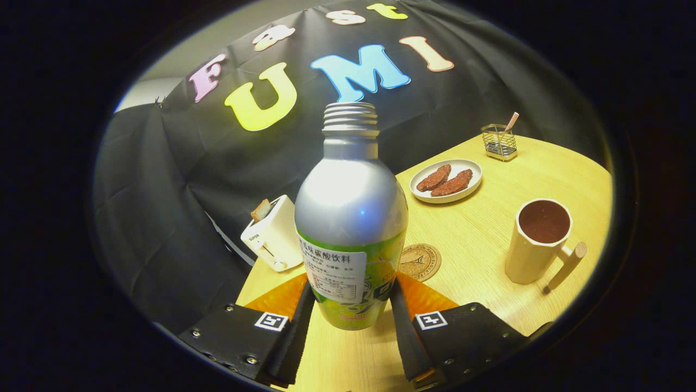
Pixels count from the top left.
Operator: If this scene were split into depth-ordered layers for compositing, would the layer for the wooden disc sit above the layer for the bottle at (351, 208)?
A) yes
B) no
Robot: B
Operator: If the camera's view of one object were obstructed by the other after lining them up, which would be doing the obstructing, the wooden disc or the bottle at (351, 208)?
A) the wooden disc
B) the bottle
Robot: B
